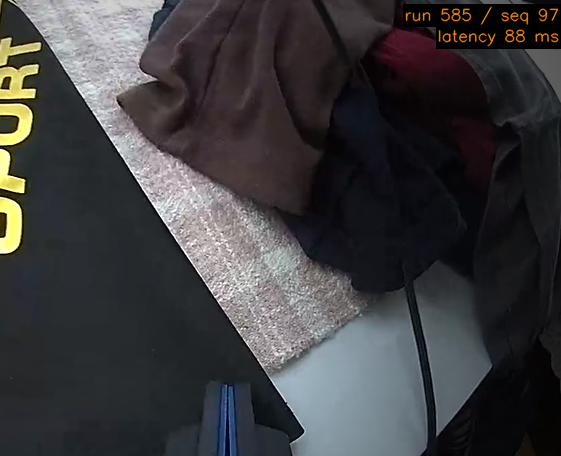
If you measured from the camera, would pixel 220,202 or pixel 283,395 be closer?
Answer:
pixel 283,395
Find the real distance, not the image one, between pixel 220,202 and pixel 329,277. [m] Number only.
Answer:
0.064
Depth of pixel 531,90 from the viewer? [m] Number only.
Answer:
0.207
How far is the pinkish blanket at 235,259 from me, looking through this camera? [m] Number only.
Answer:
0.181
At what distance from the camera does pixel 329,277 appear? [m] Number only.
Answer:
0.199
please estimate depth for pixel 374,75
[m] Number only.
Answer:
0.192
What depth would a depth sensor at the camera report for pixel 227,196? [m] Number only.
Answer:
0.197
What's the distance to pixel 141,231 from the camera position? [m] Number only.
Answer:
0.156
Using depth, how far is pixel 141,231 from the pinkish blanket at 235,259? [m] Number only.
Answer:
0.045
